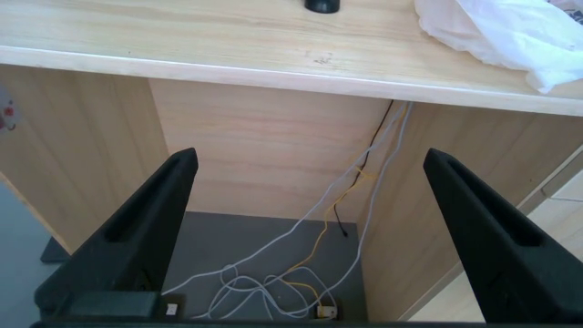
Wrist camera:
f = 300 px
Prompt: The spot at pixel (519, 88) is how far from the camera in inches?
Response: 11.4

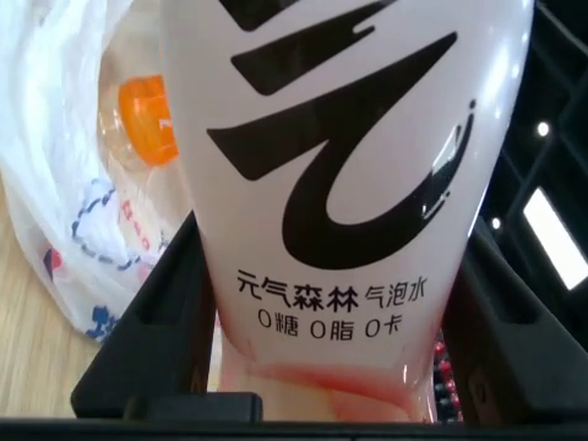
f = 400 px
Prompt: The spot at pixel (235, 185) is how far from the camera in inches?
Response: 2.7

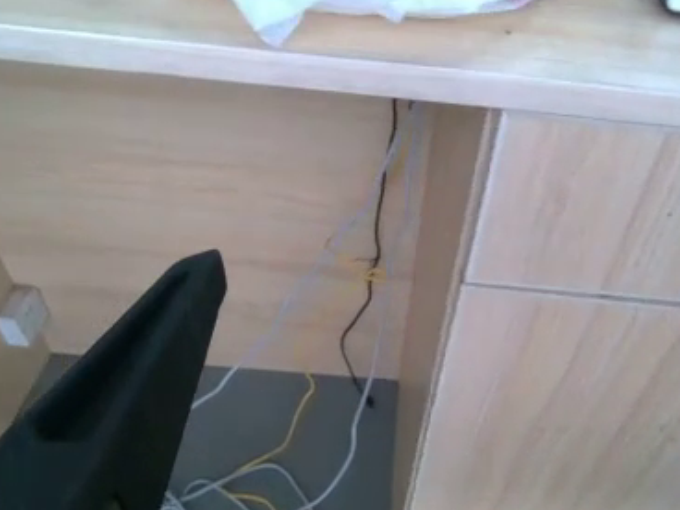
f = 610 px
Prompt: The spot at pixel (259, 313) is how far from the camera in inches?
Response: 47.2

